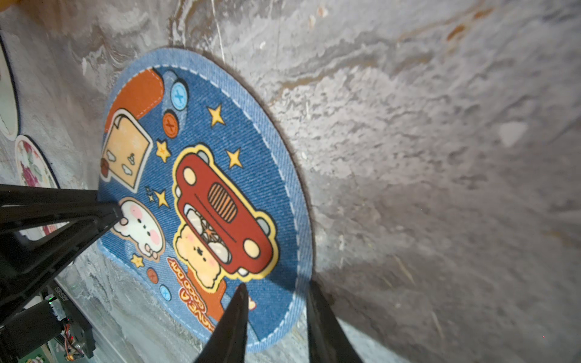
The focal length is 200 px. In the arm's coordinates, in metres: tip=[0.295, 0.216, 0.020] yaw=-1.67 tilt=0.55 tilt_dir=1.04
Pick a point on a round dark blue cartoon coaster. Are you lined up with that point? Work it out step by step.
Round dark blue cartoon coaster: at (198, 174)
Going straight down, the gripper lands at: (287, 286)
Offset right in the image ~ -0.054 m
Offset up in the image ~ 0.047 m
Image right, in the arm's axes = (cos(yaw), sin(yaw)) = (cos(-1.67), sin(-1.67)) = (-0.099, -0.995)
Image up, in the arm's axes = (-sin(yaw), cos(yaw)) = (0.995, -0.099)
Move = offset right * image right + offset up * image up = -0.054 * (-0.099, -0.995) + 0.047 * (0.995, -0.099) = (0.052, 0.049) m
New position = tip + move = (0.295, 0.216) + (0.052, 0.049) = (0.347, 0.265) m
Length of the move = sqrt(0.052**2 + 0.049**2) = 0.071 m
Lined up (within 0.02 m)? 0.071 >= 0.02, so no
